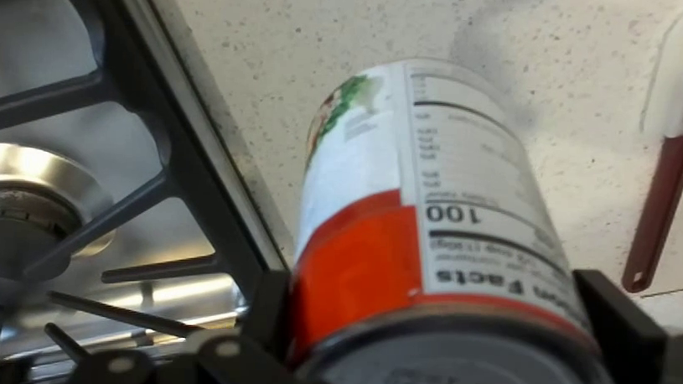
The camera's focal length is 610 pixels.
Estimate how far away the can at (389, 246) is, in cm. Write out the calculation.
Physical size ~ 6.5 cm
Endpoints: (295, 245), (563, 249)
Size in the image = sqrt((563 - 295)**2 + (249 - 245)**2) = 268 px
Depth = focal length * physical size / size in the image = 610 * 6.5 / 268 = 14.8 cm
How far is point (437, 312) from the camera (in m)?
0.118
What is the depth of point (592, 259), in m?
0.447
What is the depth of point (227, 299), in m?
0.468
